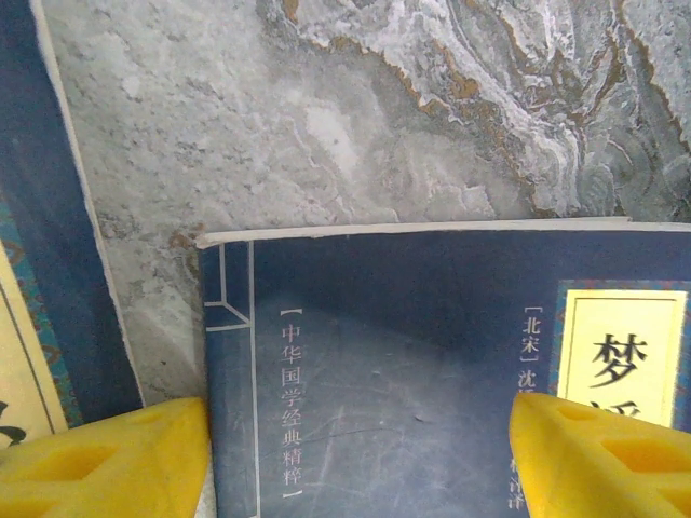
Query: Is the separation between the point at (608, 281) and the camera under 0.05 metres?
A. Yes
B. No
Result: B. No
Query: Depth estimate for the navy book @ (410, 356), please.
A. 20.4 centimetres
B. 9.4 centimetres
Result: B. 9.4 centimetres
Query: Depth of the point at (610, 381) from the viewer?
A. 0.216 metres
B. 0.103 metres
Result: B. 0.103 metres
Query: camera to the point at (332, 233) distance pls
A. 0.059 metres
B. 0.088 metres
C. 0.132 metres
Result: B. 0.088 metres
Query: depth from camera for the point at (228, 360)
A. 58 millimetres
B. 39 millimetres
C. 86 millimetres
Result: C. 86 millimetres
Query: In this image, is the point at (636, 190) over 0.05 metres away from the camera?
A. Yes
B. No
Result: A. Yes
